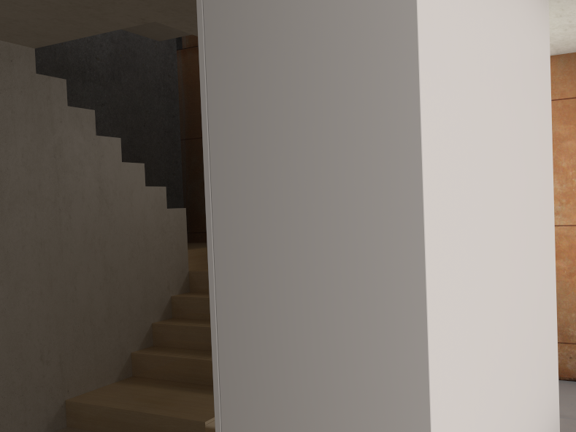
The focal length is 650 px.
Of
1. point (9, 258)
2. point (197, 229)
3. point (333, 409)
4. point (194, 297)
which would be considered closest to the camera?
point (333, 409)

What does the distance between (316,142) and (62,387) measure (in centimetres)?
340

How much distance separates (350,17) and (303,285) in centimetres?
65

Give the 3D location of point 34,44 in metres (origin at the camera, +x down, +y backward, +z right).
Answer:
(-1.08, -4.10, -1.60)

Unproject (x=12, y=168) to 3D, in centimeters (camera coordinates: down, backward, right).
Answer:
(-30, -400, -171)

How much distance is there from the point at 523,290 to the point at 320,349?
1.33m

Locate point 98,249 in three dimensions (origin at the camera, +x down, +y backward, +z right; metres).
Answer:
(0.24, -4.62, -1.35)

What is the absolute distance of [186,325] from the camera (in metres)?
4.93

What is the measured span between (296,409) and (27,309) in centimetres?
296

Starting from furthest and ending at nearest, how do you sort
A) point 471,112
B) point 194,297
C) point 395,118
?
point 194,297
point 471,112
point 395,118

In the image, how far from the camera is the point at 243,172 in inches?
66.2

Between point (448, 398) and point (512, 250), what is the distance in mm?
989

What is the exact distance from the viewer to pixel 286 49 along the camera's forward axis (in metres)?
1.61

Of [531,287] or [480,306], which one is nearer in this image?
[480,306]

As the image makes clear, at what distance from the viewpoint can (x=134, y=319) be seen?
492 centimetres

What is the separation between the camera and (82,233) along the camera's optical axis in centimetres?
449

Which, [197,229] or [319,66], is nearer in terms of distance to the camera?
[319,66]

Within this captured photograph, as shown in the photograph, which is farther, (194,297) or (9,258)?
(194,297)

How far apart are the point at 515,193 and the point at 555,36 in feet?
8.00

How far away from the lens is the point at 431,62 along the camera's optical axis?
5.02 ft

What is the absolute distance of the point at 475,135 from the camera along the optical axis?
1.92 m

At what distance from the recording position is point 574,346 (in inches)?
197

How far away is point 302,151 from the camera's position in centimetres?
160
